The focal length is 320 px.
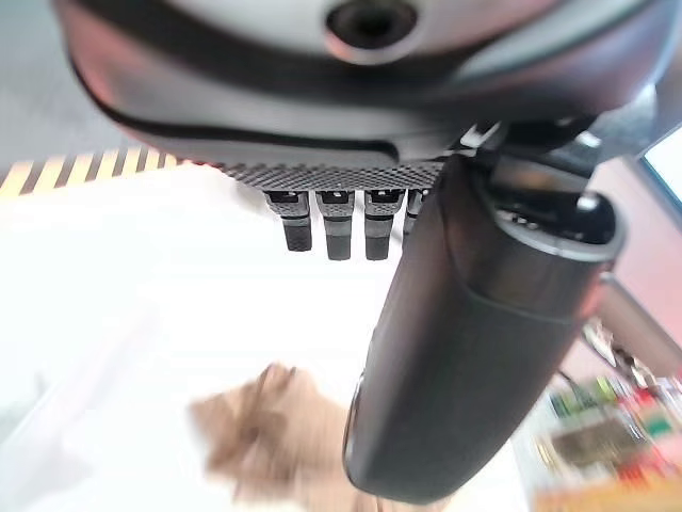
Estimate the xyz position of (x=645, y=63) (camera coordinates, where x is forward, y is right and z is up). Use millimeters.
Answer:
(43, 39, 28)

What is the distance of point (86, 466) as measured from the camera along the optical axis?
0.175 metres

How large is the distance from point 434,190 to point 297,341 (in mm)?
266

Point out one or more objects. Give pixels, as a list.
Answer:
- cloth (266, 428)

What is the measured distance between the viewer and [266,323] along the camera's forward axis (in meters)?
0.302

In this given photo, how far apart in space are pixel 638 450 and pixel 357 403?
47.5 centimetres

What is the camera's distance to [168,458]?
0.197 m

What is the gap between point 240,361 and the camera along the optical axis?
264mm

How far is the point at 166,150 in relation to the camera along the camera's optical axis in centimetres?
6.6

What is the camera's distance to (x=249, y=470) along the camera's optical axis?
0.217 m

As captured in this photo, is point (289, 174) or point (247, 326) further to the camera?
point (247, 326)

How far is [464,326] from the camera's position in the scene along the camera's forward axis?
0.059 meters

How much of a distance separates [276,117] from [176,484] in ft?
0.737

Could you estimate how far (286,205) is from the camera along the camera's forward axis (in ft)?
0.452

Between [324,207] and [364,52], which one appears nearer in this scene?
[364,52]

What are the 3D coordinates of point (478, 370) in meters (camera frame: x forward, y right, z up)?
(0.063, 0.024, -0.020)

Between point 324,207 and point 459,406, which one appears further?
point 324,207

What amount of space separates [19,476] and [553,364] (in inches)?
9.73
